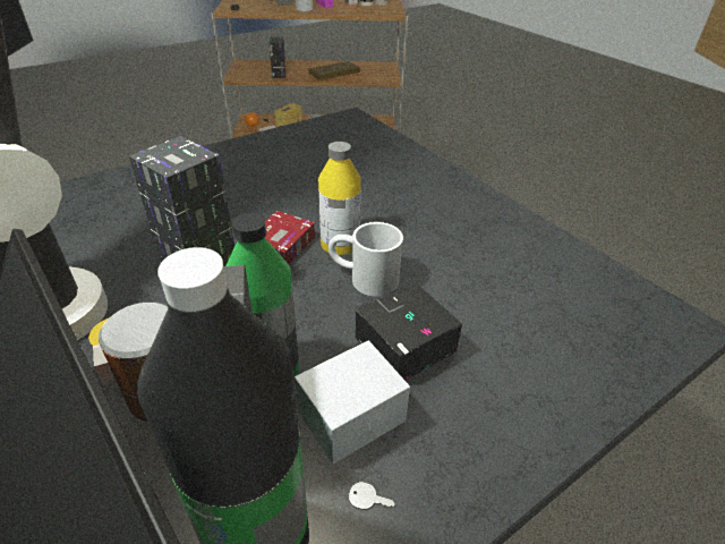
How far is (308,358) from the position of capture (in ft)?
1.99

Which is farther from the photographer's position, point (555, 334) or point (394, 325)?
point (555, 334)

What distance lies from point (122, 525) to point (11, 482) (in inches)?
7.54

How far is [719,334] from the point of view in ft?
2.14

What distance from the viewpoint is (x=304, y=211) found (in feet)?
2.79

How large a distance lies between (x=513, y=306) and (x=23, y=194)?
584 millimetres

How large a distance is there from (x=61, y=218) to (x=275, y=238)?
36.9 cm

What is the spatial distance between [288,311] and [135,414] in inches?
7.68

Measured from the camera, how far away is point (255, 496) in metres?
0.32

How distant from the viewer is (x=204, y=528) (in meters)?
0.34

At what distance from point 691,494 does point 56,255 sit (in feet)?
5.61

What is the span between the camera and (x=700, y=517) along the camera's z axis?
4.655 ft

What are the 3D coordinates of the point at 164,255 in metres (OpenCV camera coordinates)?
(-0.242, -0.020, 0.623)

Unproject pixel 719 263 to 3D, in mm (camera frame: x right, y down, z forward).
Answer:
(1622, -39, 2307)

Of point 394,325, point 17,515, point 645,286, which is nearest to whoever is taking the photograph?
point 17,515

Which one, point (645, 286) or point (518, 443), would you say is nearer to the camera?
point (518, 443)

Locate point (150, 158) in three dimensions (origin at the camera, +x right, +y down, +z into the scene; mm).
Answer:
(-228, -122, 546)

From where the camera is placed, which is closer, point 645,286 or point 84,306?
point 84,306

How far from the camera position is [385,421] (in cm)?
51.6

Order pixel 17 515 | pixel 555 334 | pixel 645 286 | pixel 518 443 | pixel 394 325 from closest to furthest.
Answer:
pixel 17 515 < pixel 518 443 < pixel 394 325 < pixel 555 334 < pixel 645 286

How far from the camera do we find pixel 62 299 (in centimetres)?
60.8

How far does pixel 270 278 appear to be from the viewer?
478 mm

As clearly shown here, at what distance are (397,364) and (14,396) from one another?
35.5 cm
